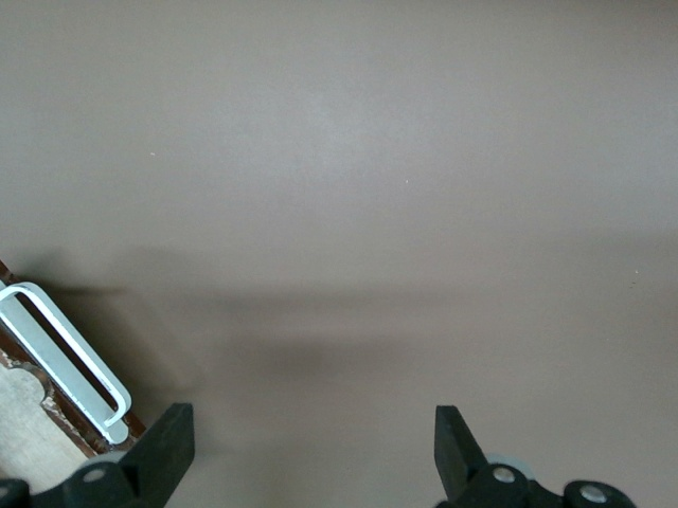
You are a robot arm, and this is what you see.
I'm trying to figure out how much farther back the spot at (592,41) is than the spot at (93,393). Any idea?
10.6 cm, approximately.
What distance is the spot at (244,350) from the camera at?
Its depth is about 57.8 cm.
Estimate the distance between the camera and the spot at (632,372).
It's 60.3 cm away.
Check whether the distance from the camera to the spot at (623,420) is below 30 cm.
no
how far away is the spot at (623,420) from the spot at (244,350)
Estimated: 57.6 cm.
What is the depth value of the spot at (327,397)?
The depth is 59.5 cm.
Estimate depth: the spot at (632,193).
The camera is 55.5 cm from the spot at (632,193).
